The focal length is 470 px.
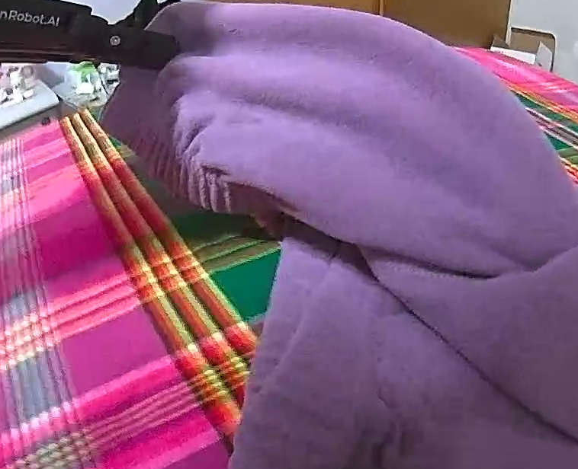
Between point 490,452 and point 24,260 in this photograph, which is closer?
point 490,452

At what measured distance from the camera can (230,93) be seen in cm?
19.4

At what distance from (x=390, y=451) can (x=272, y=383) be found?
39 millimetres

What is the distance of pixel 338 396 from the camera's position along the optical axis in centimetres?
12.6

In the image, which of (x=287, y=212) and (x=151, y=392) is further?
(x=287, y=212)

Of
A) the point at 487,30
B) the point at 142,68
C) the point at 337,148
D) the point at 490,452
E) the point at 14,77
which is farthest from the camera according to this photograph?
the point at 487,30

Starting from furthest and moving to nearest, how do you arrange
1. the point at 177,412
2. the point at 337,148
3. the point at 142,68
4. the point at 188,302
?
the point at 142,68
the point at 188,302
the point at 337,148
the point at 177,412

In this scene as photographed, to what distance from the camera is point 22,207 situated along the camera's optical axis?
0.28m

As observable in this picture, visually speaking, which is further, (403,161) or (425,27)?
(425,27)

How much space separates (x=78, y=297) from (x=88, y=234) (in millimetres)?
54

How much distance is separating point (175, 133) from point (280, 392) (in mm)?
135

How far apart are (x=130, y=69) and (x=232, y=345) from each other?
15.2 centimetres

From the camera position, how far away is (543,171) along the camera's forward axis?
0.14 m

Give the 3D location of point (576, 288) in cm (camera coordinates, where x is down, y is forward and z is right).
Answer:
(1.2, 13.4, 9.4)

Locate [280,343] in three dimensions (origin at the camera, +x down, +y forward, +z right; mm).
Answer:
(35, 149, -3)

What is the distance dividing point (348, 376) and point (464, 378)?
40mm

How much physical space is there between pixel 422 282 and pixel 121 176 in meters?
0.21

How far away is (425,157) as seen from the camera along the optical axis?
155 millimetres

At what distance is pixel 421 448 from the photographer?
0.12 metres

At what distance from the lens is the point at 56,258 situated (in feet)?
0.73

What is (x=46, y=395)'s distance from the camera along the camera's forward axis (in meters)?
0.15

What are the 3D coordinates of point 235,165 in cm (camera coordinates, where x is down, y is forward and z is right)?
(-2.7, 18.1, -2.0)

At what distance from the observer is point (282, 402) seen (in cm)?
12.3
